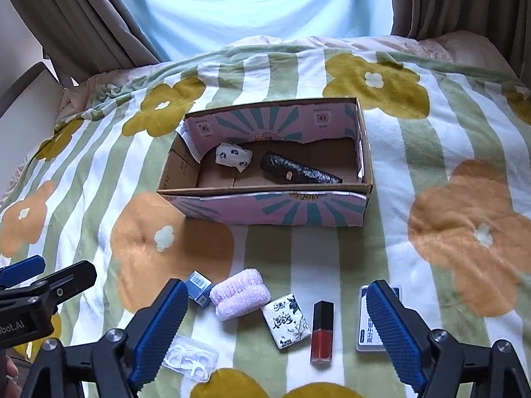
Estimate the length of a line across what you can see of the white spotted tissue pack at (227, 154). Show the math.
True size ≈ 6.8 cm
Edge pixels: (215, 150), (250, 163)
Size in the image = sqrt((250 - 215)^2 + (163 - 150)^2) = 37 px
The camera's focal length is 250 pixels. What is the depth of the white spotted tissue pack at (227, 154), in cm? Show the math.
Depth = focal length * true size / size in the image = 250 * 6.8 / 37 = 45.9 cm
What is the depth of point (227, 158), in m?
0.439
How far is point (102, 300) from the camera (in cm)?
38.0
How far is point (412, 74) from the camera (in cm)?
46.1
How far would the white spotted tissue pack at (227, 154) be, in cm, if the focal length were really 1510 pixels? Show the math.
Depth = focal length * true size / size in the image = 1510 * 6.8 / 37 = 277.5 cm
